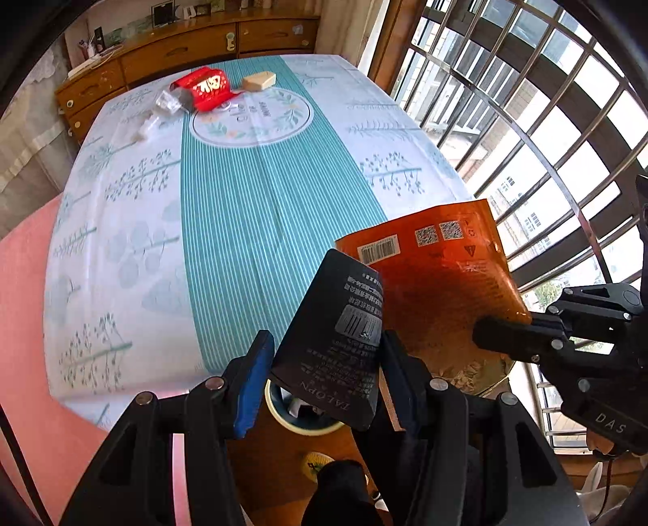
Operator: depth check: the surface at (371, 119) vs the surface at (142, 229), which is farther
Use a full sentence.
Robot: Of the surface at (371, 119) and the surface at (142, 229), the one farther from the camera is the surface at (371, 119).
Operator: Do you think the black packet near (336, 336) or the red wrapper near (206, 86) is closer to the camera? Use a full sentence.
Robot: Measured from the camera, the closer of the black packet near (336, 336) and the red wrapper near (206, 86) is the black packet.
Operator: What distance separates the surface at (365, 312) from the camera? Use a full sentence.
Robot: The surface at (365, 312) is at a depth of 10.0 centimeters.
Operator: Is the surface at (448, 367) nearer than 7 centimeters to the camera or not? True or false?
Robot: False.
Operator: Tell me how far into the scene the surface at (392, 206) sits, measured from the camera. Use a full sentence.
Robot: Looking through the camera, the surface at (392, 206) is about 29.2 centimeters away.
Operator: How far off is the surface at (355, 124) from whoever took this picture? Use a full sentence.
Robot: The surface at (355, 124) sits 35.3 centimeters from the camera.
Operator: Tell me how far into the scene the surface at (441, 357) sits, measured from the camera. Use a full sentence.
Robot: The camera is separated from the surface at (441, 357) by 12.6 centimeters.
